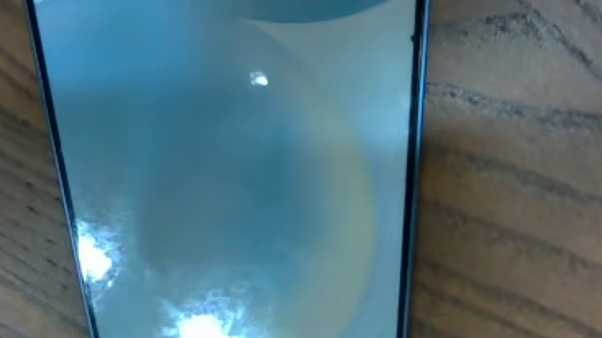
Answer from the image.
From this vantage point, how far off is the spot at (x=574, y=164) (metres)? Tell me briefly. The range from the camera to the spot at (x=574, y=164) is 0.117 metres.
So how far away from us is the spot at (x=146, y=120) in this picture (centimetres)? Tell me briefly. Relative to the camera, the spot at (x=146, y=120) sits at a depth of 10.8 centimetres.
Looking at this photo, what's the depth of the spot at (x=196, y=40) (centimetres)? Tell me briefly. The camera is separated from the spot at (x=196, y=40) by 10.3 centimetres.
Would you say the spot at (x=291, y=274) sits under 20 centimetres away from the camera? Yep.
